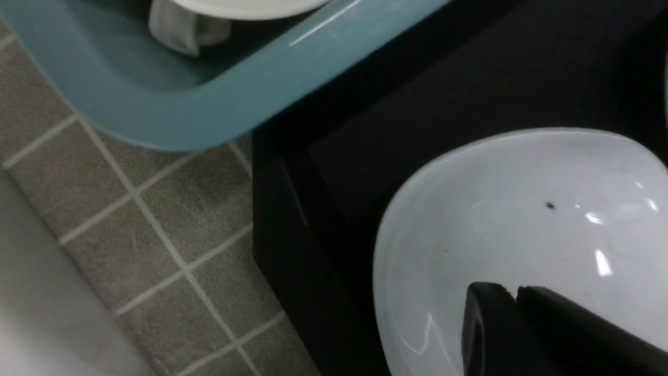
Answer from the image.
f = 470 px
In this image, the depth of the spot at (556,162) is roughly 7.4 inches.
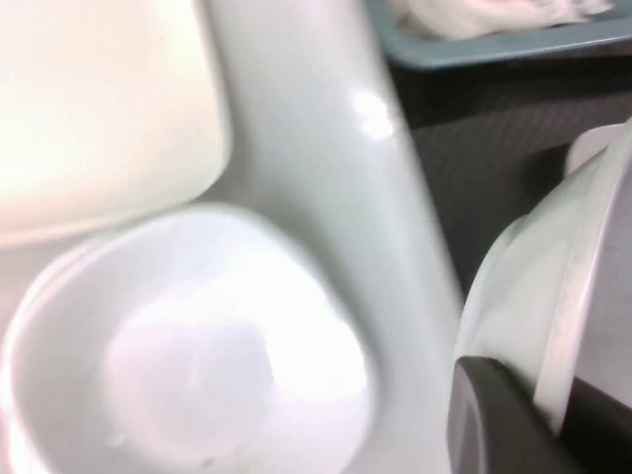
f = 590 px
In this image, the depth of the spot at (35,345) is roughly 7.5 inches.
